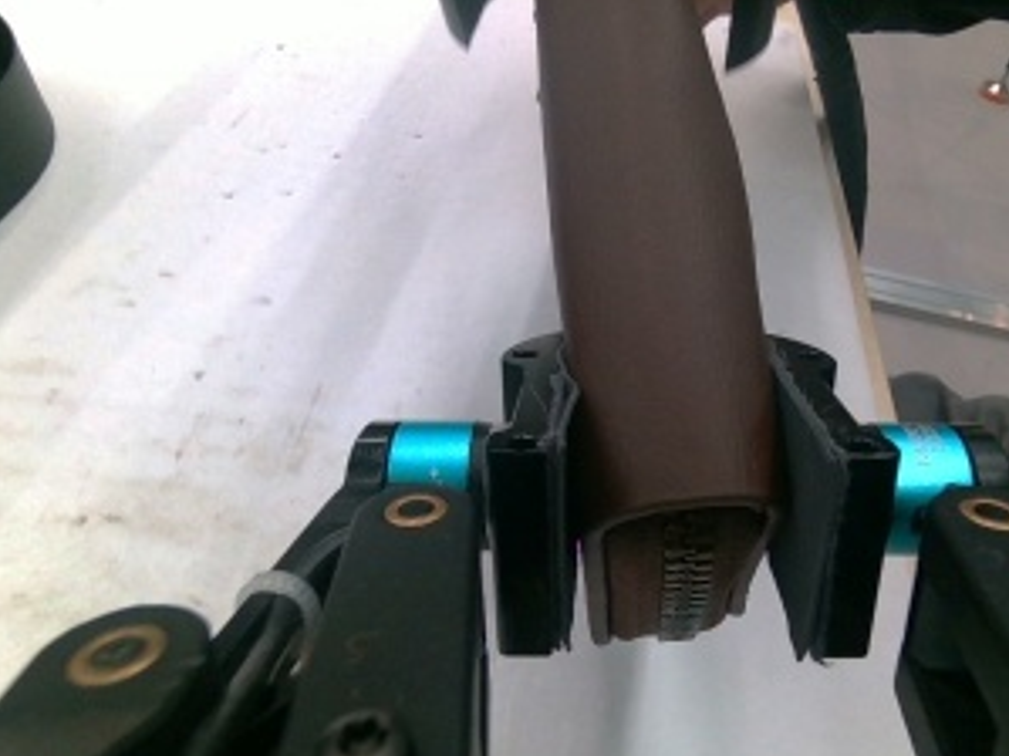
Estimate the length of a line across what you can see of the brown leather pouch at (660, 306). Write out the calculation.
Real span ≈ 2.8 cm
Endpoints: (565, 314), (757, 298)
Span in the image = √((757 − 565)² + (314 − 298)²) = 193 px
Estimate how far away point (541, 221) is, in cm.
26.8
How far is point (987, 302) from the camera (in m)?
1.44
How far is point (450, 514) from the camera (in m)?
0.07
